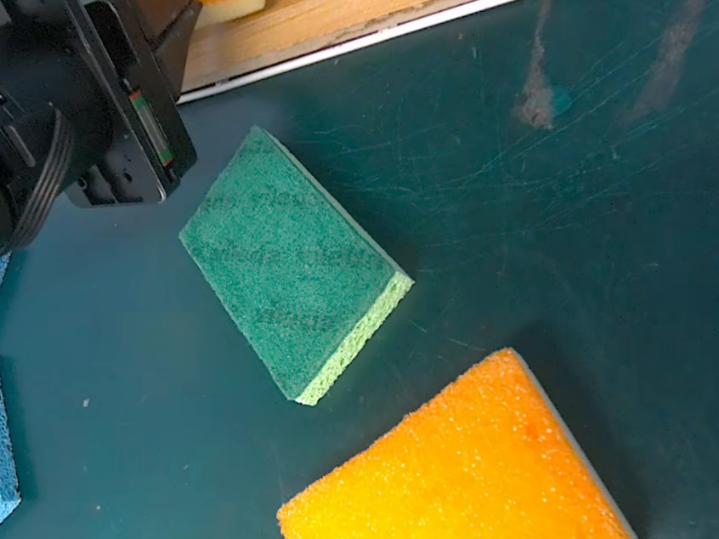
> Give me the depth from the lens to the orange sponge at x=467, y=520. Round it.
19 cm
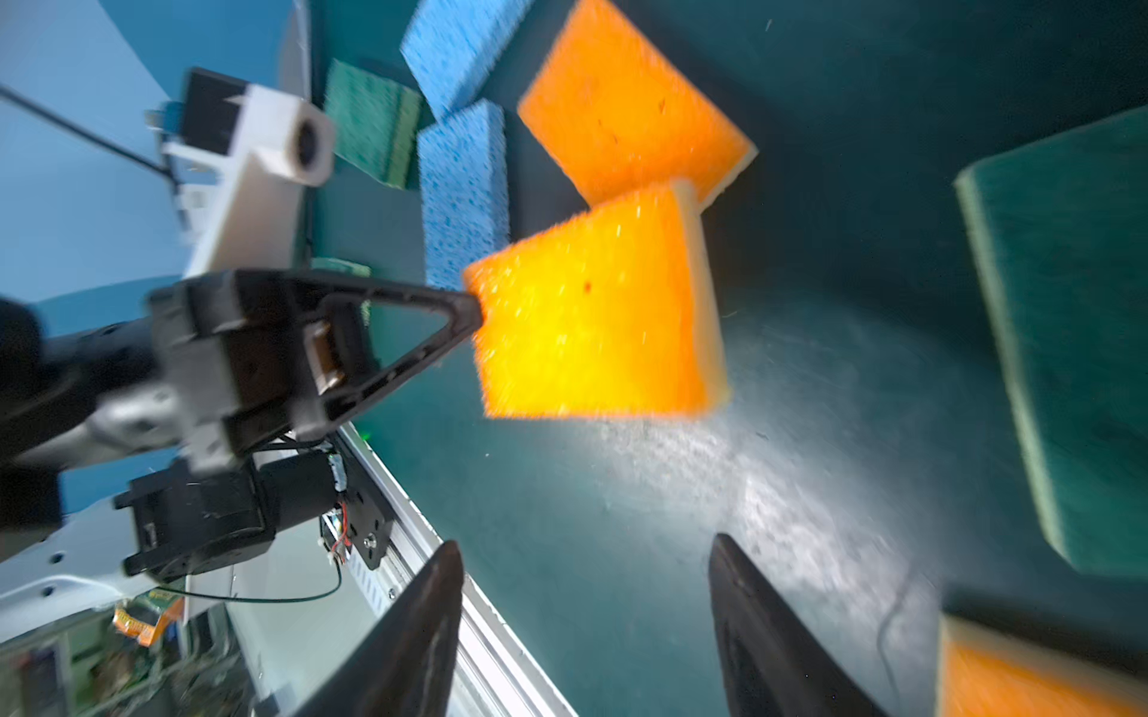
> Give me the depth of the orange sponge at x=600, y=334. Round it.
15 cm
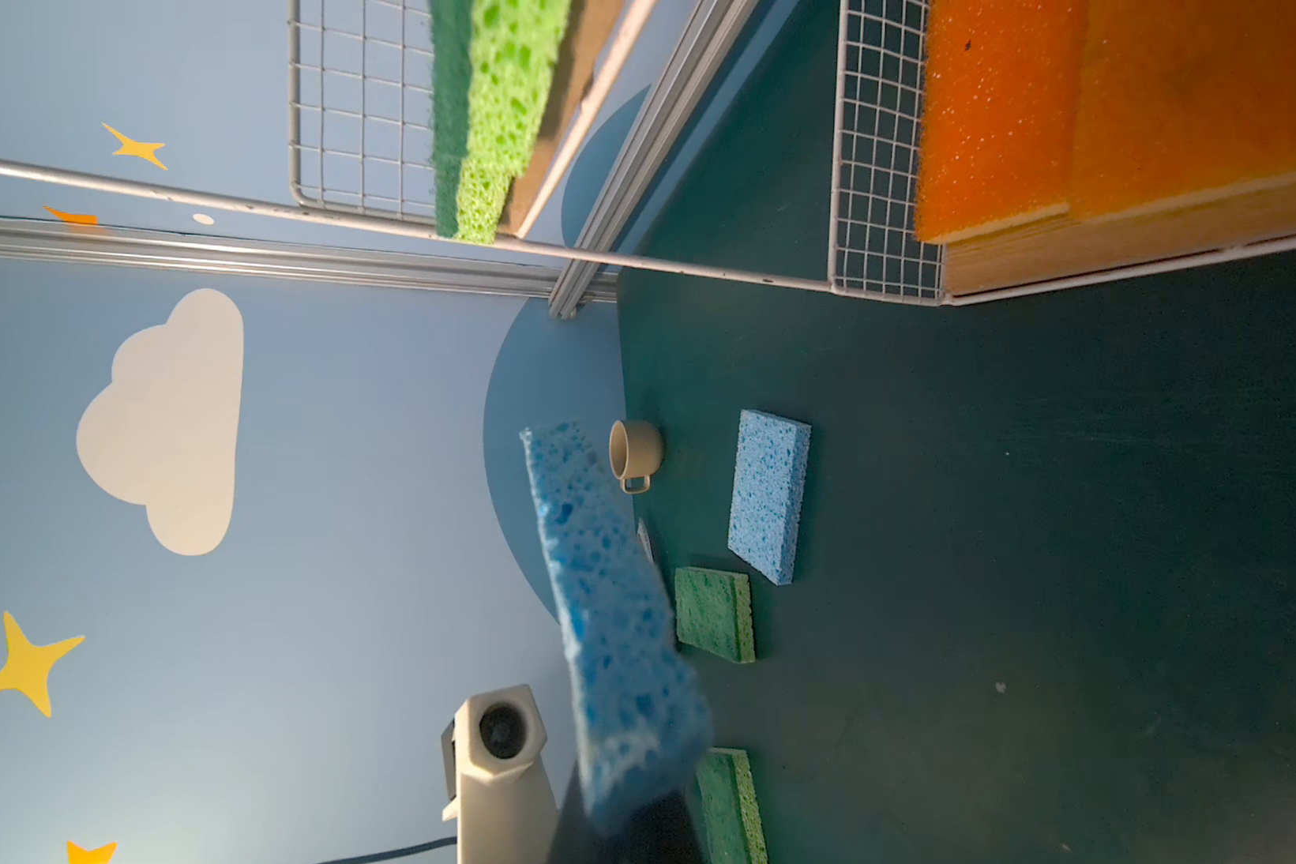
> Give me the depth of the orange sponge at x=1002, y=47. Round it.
23 cm
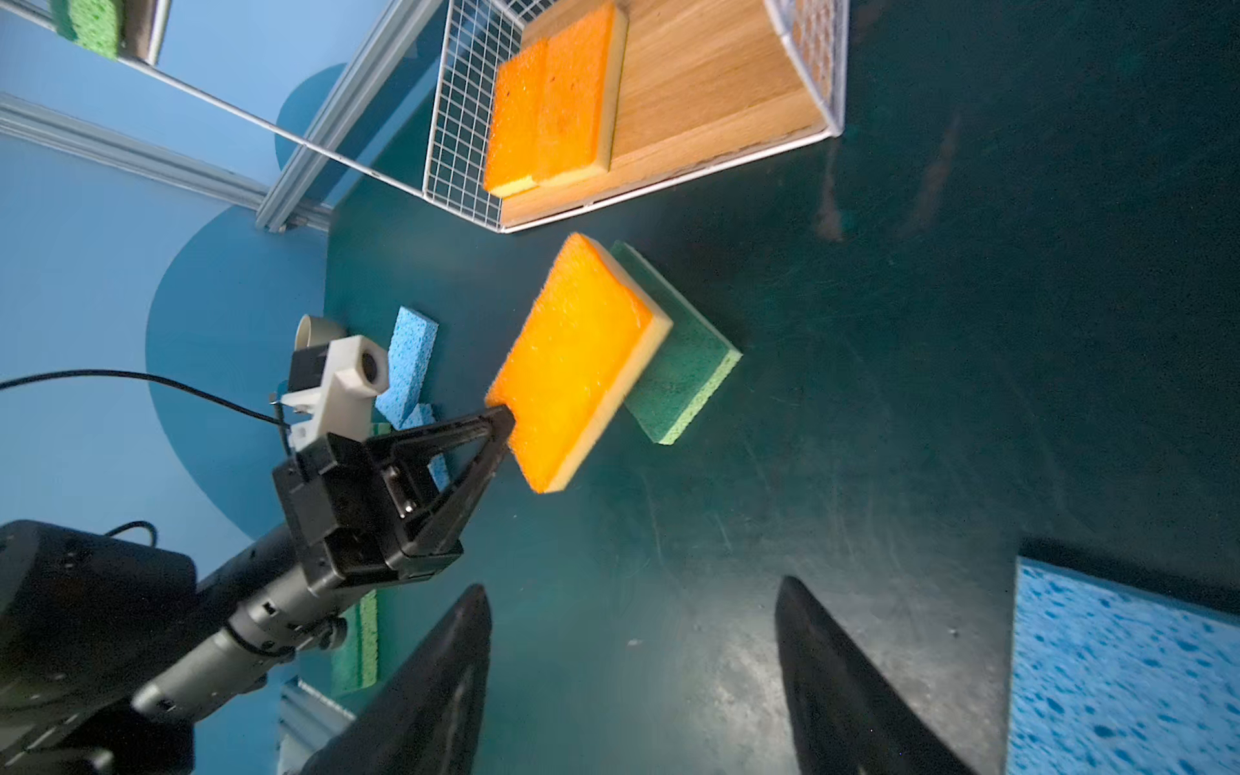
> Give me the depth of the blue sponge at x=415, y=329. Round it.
49 cm
